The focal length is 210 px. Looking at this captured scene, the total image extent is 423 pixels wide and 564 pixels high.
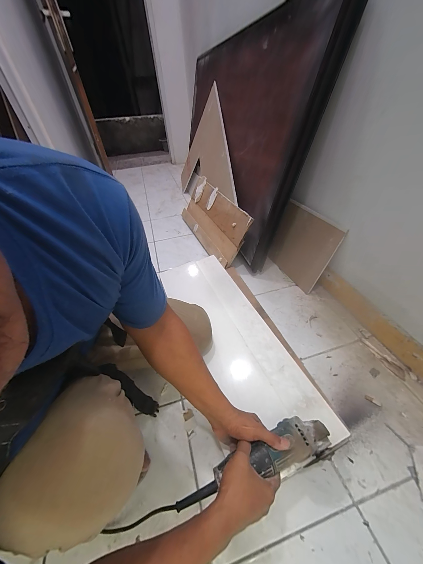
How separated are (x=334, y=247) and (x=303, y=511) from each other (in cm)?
69.0

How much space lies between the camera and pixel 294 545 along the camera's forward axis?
1.268 ft

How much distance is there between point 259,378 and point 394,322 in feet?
1.40

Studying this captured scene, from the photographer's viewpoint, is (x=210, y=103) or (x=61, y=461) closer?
(x=61, y=461)

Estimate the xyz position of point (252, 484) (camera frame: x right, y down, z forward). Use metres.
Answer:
(0.064, 0.319, 0.331)

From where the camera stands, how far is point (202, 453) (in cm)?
49.1

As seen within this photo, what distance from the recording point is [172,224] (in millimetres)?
1335

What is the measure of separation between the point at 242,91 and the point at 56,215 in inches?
44.75

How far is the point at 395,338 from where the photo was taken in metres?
0.62

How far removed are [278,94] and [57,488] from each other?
106.2 centimetres

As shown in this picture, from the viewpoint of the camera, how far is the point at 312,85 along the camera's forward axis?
2.097 feet

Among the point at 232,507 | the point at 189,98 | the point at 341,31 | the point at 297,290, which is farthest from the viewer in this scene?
the point at 189,98

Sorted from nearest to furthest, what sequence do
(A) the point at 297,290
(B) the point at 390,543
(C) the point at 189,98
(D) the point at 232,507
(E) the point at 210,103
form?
(D) the point at 232,507, (B) the point at 390,543, (A) the point at 297,290, (E) the point at 210,103, (C) the point at 189,98

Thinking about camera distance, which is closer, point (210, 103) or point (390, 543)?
point (390, 543)

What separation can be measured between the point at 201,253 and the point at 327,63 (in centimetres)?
77.2

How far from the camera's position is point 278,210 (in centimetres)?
79.5

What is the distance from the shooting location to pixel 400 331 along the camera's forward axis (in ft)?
1.95

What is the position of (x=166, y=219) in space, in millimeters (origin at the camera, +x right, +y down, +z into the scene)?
(-305, -422, 1424)

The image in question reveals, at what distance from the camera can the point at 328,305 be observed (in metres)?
0.78

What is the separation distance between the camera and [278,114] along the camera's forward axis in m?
0.76

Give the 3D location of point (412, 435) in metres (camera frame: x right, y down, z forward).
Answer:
(0.466, 0.357, 0.489)

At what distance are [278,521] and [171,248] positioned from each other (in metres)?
1.05

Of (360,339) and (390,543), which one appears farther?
(360,339)
